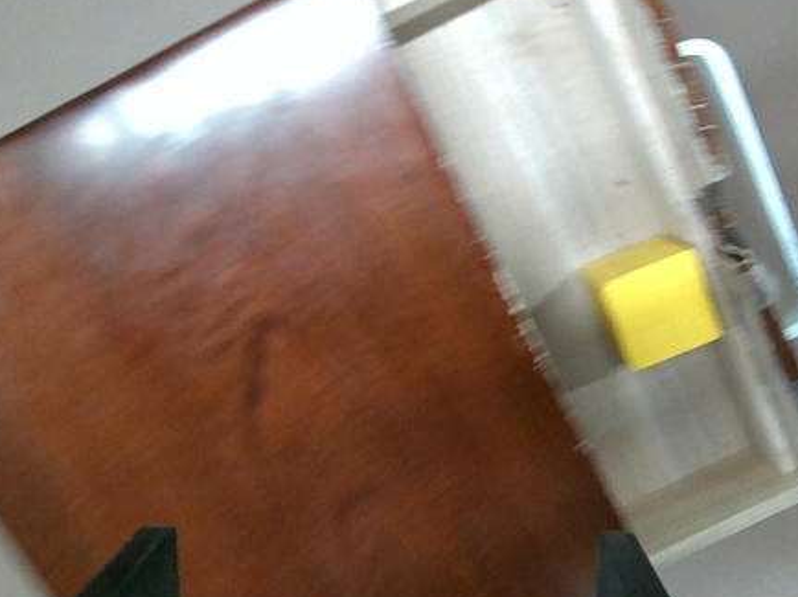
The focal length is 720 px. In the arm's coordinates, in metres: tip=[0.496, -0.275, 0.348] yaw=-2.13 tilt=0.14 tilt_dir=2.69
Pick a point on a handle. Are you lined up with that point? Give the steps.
Handle: at (716, 63)
Spot straight below the gripper: (404, 343)
Error right in the image ≈ 0.158 m
Error up in the image ≈ 0.119 m
Image right, in the arm's axes = (cos(yaw), sin(yaw)) = (cos(-2.13), sin(-2.13)) = (-0.531, -0.848)
Image up, in the arm's axes = (-sin(yaw), cos(yaw)) = (0.848, -0.531)
Move = error right × image right + error up × image up = 0.158 × (-0.531, -0.848) + 0.119 × (0.848, -0.531) = (0.017, -0.197) m
Goal = tip + move = (0.496, -0.275) + (0.017, -0.197) = (0.513, -0.472) m
Length of the move = √(0.017² + (-0.197)²) = 0.198 m
Lined up (within 0.02 m)? 0.198 ≥ 0.02, so no
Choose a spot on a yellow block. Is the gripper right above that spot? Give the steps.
Yellow block: at (651, 287)
Spot straight below the gripper: (404, 343)
Error right in the image ≈ 0.121 m
Error up in the image ≈ 0.010 m
Image right, in the arm's axes = (cos(yaw), sin(yaw)) = (cos(-2.13), sin(-2.13)) = (-0.531, -0.848)
Image up, in the arm's axes = (-sin(yaw), cos(yaw)) = (0.848, -0.531)
Move = error right × image right + error up × image up = 0.121 × (-0.531, -0.848) + 0.010 × (0.848, -0.531) = (-0.056, -0.108) m
Goal = tip + move = (0.496, -0.275) + (-0.056, -0.108) = (0.440, -0.383) m
Length of the move = √((-0.056)² + (-0.108)²) = 0.122 m
Lined up (within 0.02 m)? 0.122 ≥ 0.02, so no
